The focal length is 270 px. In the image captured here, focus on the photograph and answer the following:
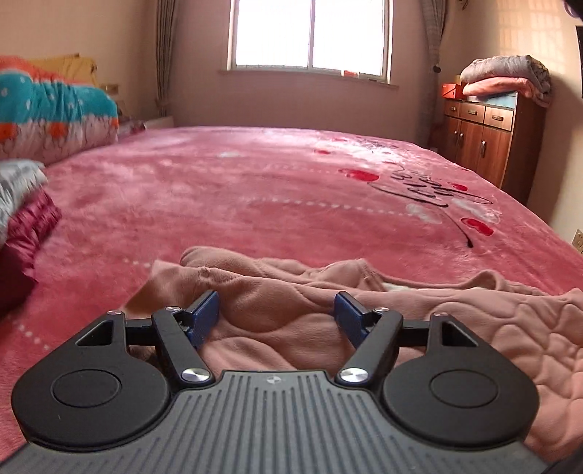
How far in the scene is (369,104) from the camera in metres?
1.864

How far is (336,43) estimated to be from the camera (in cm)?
171.1

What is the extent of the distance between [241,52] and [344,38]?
843 mm

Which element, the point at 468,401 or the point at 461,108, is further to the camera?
the point at 461,108

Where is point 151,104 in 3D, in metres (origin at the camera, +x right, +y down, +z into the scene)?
(-1.180, -1.180, 1.944)

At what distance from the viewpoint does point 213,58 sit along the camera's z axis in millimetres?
1816

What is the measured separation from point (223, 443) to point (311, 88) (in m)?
2.213

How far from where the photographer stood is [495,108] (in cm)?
109.7

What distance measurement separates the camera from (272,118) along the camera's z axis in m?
2.016

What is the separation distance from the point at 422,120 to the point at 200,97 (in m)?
1.829

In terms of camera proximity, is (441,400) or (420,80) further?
(420,80)

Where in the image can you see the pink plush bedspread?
(255, 190)

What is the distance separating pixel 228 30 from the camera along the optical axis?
1.694 meters

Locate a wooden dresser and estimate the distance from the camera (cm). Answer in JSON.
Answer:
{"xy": [488, 135], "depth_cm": 120.5}

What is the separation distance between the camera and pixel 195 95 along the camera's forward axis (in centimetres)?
197.1

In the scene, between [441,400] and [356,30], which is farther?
[356,30]

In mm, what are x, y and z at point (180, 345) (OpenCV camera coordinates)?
(-31, 31, 71)

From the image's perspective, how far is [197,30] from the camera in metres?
1.690

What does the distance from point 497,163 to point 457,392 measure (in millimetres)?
1672
